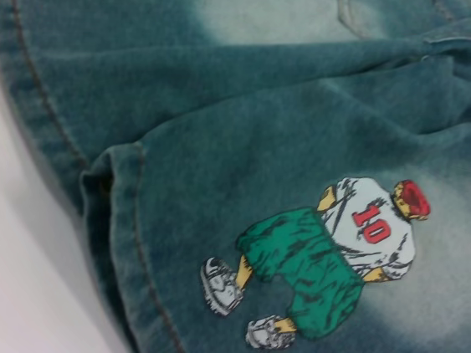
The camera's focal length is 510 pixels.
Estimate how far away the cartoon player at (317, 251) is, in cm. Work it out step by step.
Physical size: about 5.5 cm
Edges: (286, 212), (357, 301)
Size in pixels = sqrt((357 - 286)^2 + (301 - 212)^2) = 114 px
Depth = focal length * physical size / size in pixels = 510 * 5.5 / 114 = 24.6 cm
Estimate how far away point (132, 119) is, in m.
0.249
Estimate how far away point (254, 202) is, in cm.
24.9
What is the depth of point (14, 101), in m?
0.232
